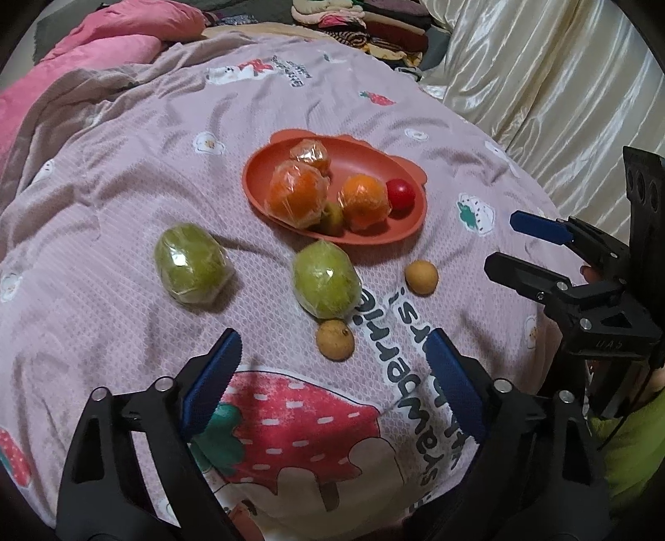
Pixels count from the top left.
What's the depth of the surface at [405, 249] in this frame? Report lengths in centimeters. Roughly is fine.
20
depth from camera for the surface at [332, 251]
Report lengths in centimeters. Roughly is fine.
16
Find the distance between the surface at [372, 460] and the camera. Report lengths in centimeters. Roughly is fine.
12
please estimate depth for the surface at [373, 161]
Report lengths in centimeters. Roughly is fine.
24
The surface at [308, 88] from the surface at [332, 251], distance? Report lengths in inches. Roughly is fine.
13
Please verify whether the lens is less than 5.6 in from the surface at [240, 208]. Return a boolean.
False
